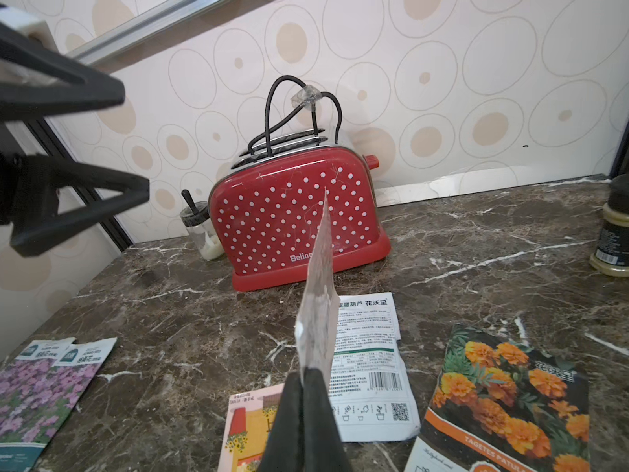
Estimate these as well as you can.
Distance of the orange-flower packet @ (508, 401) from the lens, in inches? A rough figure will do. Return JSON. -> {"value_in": 10}
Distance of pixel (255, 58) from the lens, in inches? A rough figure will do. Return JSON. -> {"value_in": 20}
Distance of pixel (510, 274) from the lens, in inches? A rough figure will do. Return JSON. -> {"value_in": 14}
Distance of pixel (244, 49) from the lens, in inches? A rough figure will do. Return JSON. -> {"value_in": 20}
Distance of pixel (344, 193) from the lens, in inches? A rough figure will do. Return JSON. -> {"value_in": 15}
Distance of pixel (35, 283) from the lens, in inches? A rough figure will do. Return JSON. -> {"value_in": 24}
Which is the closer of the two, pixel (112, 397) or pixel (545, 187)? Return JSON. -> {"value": "pixel (112, 397)"}
